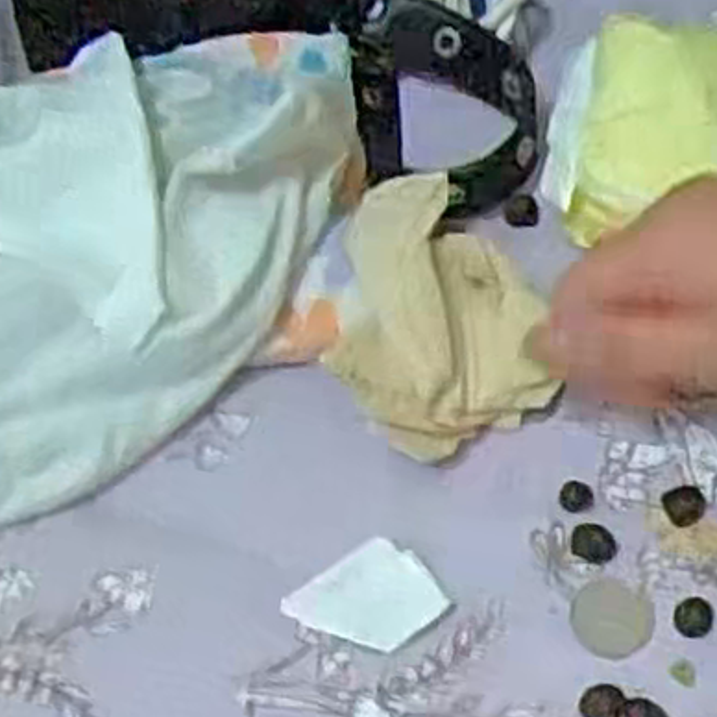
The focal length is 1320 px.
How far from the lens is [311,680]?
0.387 m

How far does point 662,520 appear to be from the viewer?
407 millimetres

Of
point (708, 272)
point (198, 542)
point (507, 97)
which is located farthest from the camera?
point (507, 97)

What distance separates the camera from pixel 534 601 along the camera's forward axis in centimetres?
39.7

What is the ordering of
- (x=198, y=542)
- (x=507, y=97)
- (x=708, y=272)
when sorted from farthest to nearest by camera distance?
(x=507, y=97) > (x=198, y=542) > (x=708, y=272)

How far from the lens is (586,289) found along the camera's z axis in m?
0.382

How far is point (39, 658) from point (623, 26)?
0.918ft

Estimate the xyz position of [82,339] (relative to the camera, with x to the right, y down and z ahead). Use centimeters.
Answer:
(-8.5, -0.6, 41.2)

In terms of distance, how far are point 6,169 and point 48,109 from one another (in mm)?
25

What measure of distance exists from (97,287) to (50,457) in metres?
0.056

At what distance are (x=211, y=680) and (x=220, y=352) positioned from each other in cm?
10.3

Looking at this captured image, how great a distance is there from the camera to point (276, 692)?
0.386m

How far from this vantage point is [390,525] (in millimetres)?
410

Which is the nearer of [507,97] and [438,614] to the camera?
[438,614]

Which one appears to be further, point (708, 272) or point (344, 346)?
point (344, 346)

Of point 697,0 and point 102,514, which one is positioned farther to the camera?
point 697,0

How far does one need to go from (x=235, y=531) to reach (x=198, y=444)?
3.2 centimetres

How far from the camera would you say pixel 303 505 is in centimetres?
41.3

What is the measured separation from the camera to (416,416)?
0.411 m

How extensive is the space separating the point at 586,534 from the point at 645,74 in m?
0.155

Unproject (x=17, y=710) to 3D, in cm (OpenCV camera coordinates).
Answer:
(-10.1, 10.4, 38.7)

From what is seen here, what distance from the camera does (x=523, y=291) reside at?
0.427m

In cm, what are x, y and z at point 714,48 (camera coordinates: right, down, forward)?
(12.2, -10.6, 45.9)
